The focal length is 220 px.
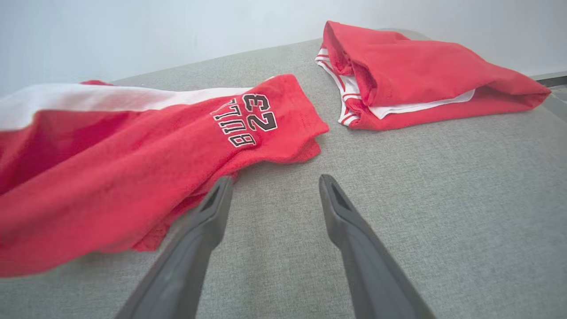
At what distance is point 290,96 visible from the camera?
228 millimetres

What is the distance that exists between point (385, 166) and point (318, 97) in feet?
0.387

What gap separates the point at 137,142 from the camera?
6.91 inches

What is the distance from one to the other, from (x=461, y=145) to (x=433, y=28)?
1.909 ft

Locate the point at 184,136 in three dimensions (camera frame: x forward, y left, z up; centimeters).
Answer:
(17.2, 7.9, 3.2)

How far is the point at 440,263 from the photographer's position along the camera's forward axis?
0.147 metres

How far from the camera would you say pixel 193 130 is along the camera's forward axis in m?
0.175

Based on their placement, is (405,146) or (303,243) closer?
(303,243)

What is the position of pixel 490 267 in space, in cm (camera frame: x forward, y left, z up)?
(14.3, -14.2, -6.3)

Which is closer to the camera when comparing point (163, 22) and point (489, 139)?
point (489, 139)

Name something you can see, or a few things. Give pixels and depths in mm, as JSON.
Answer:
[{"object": "garment", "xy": [110, 177], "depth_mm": 151}]

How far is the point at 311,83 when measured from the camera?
281mm

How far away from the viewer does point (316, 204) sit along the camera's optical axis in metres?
0.179

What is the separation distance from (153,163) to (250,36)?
1.683 ft

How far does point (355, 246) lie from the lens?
0.073 metres

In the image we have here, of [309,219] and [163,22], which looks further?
[163,22]

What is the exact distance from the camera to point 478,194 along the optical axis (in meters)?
0.170
